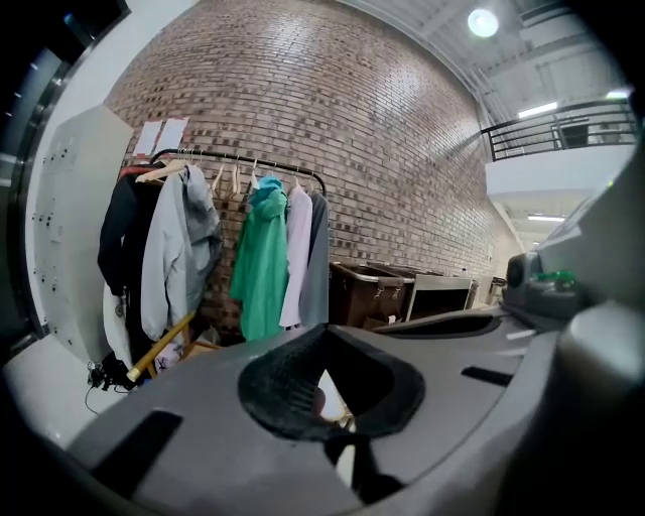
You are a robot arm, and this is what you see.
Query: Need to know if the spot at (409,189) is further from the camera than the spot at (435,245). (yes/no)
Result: no
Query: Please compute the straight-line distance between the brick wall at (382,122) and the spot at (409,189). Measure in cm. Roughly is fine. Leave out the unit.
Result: 66
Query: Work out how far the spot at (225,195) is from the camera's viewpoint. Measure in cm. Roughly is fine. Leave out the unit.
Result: 80
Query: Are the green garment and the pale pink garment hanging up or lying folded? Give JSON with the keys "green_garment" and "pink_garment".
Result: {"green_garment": "hanging", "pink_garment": "hanging"}
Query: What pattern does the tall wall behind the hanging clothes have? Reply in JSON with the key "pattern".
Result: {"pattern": "brick"}
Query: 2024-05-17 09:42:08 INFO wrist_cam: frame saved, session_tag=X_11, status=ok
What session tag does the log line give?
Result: The session tag in the log line is X_11.
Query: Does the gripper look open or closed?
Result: It's hard to tell from this view.
